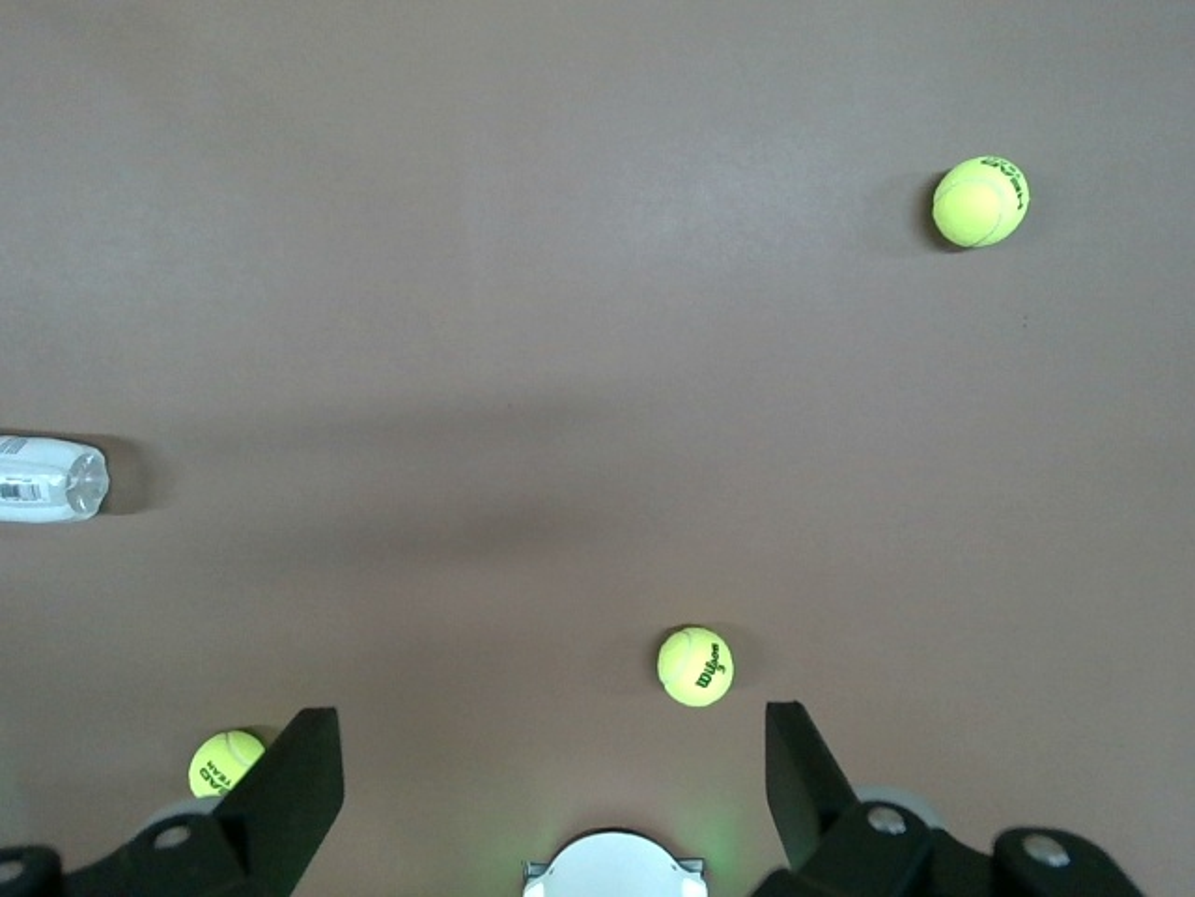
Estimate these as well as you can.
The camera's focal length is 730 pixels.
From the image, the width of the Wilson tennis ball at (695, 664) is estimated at 7 cm.
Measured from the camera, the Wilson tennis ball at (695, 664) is 64 cm away.
